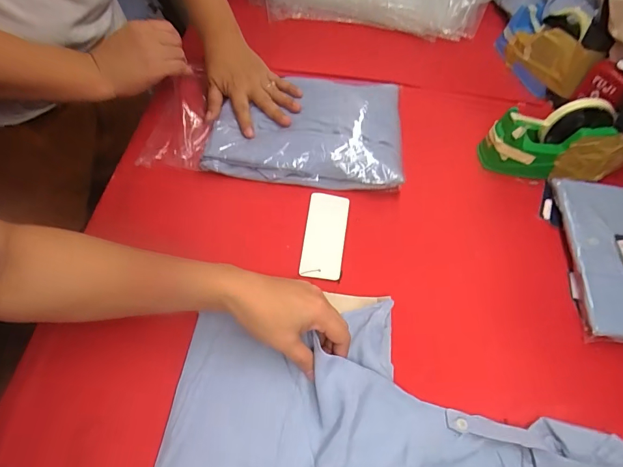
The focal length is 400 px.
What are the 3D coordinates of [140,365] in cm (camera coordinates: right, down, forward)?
(-21.5, 16.5, 49.2)

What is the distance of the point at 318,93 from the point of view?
611 mm

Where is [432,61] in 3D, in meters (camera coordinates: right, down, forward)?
(0.238, -0.341, 0.809)

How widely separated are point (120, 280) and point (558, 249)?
0.502m

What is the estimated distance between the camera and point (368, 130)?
21.44 inches

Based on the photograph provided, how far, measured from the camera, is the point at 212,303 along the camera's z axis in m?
0.359

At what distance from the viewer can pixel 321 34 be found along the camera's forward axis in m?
0.797

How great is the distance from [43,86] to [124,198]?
0.162 meters

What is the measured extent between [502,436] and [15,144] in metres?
0.728

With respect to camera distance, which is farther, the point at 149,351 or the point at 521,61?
the point at 521,61

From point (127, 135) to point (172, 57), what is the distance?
46.1 centimetres

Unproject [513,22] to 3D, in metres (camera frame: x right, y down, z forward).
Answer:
(0.350, -0.368, 0.719)

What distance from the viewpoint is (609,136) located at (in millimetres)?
539

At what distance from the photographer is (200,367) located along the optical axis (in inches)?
15.38

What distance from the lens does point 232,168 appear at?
0.529 m

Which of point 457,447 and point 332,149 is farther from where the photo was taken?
point 332,149

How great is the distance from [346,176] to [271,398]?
28.5cm

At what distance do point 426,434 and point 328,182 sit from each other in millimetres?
307

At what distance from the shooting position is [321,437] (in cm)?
36.9

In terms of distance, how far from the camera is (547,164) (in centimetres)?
56.2

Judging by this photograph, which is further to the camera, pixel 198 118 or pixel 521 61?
pixel 521 61

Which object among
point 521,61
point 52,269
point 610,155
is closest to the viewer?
point 52,269

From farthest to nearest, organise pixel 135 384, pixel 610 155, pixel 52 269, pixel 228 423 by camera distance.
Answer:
1. pixel 610 155
2. pixel 135 384
3. pixel 228 423
4. pixel 52 269
